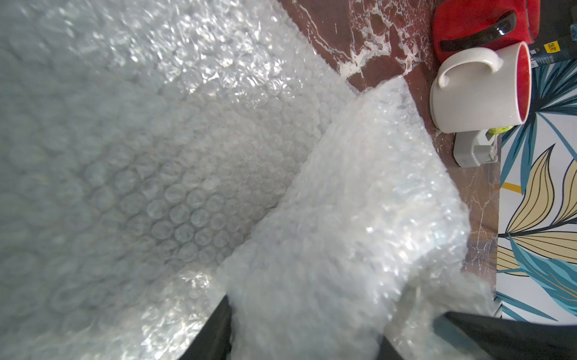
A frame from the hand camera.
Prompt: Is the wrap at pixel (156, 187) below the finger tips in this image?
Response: No.

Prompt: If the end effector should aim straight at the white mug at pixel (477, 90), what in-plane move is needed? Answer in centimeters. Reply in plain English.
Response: Move 22.1 centimetres right and 6.9 centimetres up to align with the white mug at pixel (477, 90).

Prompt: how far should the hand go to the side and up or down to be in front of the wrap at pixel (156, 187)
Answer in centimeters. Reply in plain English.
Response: 6.9 centimetres left and 3.7 centimetres up to line up with the wrap at pixel (156, 187).

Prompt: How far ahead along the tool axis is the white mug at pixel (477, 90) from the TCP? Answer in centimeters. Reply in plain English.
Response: I'd say 18.9 centimetres.

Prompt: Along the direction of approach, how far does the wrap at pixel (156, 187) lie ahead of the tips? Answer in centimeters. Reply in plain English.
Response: 3.0 centimetres forward.

